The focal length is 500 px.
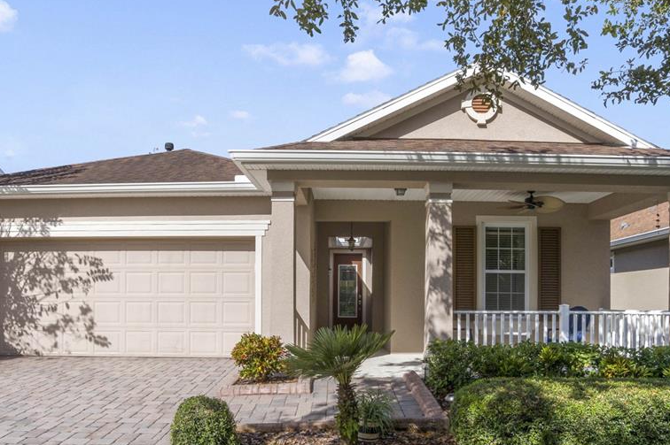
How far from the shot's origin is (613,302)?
16.4m

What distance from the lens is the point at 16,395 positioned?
7.00 metres

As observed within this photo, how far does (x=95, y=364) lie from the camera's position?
919cm

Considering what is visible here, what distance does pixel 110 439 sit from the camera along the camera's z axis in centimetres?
509

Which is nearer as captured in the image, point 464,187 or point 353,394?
point 353,394

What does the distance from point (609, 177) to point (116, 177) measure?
9322mm

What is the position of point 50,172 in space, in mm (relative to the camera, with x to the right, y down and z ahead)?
(-6344, -1109, 11329)

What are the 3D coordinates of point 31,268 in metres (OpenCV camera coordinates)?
(-6.24, 0.96, 10.34)

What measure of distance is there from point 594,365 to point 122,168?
33.4 feet

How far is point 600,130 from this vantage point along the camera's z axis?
9.04 m

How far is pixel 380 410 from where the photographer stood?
4557mm

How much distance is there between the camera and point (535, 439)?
4054mm

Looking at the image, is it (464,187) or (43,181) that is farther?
(43,181)

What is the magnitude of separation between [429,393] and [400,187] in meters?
3.23

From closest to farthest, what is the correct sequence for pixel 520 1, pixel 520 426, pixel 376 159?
1. pixel 520 426
2. pixel 520 1
3. pixel 376 159

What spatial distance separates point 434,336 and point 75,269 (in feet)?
24.3

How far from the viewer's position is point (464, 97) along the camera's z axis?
30.4 feet

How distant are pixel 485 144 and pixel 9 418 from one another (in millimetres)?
7966

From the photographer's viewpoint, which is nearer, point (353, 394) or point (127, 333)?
point (353, 394)

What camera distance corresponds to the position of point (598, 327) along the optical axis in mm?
8328

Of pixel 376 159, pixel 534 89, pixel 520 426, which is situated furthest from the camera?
pixel 534 89

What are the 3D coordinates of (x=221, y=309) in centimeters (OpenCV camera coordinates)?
(-229, 175, 1002)

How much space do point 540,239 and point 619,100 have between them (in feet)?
14.2
